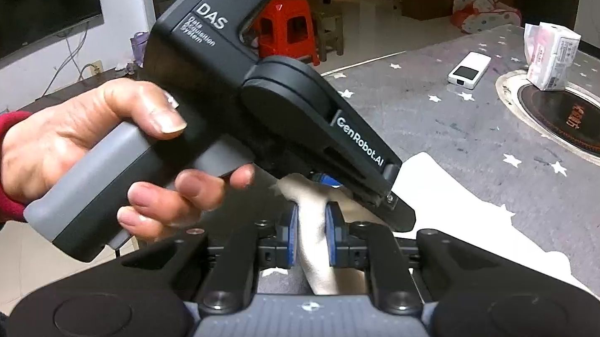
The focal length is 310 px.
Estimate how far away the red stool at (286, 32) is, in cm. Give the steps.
True size ≈ 37.2 cm
Edges: (259, 36), (313, 30)
Size in pixels = sqrt((313 - 259)^2 + (36 - 30)^2) = 54 px
Distance from the camera = focal length * true size / size in pixels = 310 * 37.2 / 54 = 213.6 cm
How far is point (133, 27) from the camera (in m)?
1.608
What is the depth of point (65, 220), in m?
0.106
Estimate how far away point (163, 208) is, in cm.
12.7
